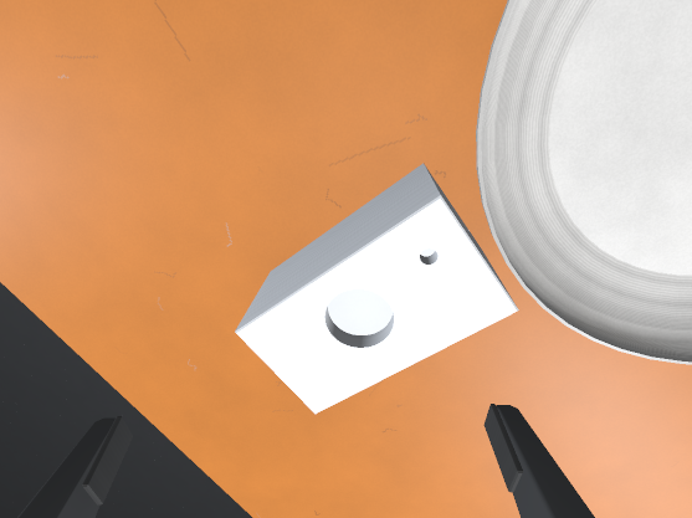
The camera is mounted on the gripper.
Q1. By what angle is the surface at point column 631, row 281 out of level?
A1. 16°

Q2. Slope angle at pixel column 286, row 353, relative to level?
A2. 0°

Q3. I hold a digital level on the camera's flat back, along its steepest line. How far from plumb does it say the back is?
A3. 65°

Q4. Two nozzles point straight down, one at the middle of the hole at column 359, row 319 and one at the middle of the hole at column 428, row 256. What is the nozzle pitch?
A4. 0.03 m

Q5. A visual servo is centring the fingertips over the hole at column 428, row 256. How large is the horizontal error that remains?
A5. 0.05 m

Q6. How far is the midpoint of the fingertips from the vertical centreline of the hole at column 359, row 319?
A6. 0.02 m

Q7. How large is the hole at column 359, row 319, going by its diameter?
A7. 0.02 m

